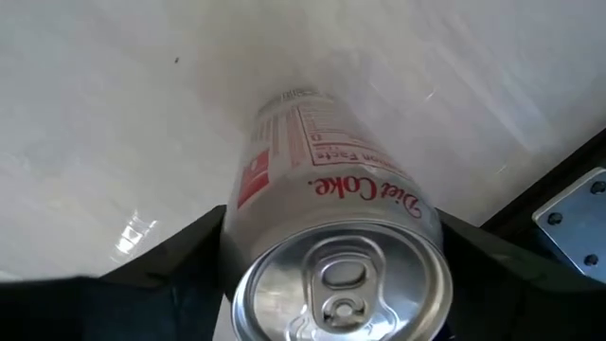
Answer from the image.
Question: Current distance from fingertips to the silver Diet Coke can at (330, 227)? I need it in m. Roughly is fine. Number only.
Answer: 0.04

